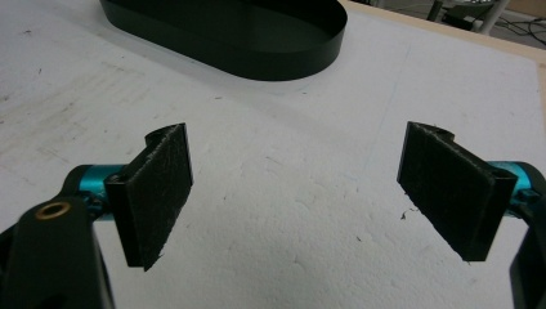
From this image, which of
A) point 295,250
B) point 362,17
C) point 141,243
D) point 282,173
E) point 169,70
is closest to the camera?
point 141,243

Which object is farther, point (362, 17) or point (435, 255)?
point (362, 17)

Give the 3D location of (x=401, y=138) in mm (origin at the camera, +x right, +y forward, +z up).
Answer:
(100, 217, 12)

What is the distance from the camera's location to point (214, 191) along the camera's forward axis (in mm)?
181

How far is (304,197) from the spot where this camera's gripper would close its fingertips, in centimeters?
7.2

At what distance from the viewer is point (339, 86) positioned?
25.5 centimetres

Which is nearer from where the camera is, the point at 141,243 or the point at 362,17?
the point at 141,243

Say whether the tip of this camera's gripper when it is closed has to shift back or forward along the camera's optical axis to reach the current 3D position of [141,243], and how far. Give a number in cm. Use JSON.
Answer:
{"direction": "back", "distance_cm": 3.8}

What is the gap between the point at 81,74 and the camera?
25.5 cm

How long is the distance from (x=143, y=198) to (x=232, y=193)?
0.347 feet

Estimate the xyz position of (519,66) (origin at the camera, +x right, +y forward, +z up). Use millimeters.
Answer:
(256, 288, 91)

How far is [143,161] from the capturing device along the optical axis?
7.9cm

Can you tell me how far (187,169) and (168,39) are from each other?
21.9 centimetres

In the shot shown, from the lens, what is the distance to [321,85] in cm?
25.5

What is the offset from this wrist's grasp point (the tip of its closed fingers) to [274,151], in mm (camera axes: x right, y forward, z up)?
(-7, 91, 9)

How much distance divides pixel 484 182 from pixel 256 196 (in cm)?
12.7

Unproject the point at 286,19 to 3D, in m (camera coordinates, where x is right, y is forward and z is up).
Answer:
(0.017, 0.334, 0.161)

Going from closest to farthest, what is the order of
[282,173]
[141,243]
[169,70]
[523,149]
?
1. [141,243]
2. [282,173]
3. [523,149]
4. [169,70]

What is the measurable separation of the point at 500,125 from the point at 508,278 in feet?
0.44

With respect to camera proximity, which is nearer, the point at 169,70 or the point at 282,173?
the point at 282,173

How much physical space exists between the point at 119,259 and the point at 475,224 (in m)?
0.16

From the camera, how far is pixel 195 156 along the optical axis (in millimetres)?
198

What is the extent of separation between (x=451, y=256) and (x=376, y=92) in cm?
14.9

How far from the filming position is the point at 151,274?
0.15 metres

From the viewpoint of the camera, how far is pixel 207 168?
0.19 meters

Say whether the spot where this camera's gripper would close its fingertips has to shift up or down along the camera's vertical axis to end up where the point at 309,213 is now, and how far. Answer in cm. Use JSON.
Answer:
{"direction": "down", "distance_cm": 3.0}

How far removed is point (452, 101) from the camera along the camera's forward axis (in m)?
0.25
